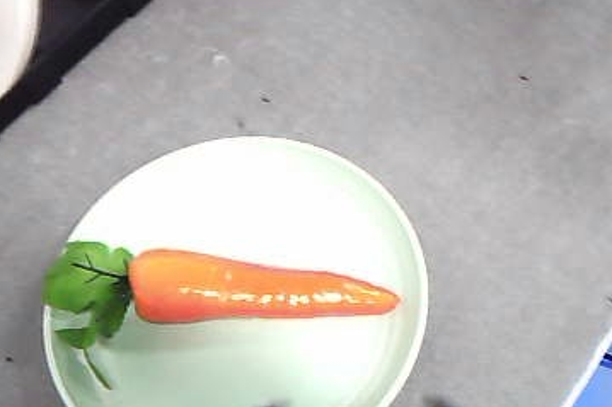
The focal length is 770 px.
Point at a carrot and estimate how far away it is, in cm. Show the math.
Pixel: (179, 285)
Edges: (130, 286), (374, 286)
Span in pixels = 374 − 130 = 244 px
True span ≈ 12.4 cm
Distance = focal length × true span / span in pixels = 770 × 12.4 / 244 = 39.1 cm
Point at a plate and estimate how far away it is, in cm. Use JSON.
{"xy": [266, 200], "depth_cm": 43.7}
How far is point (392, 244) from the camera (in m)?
0.408
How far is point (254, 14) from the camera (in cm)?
52.3
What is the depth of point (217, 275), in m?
0.399
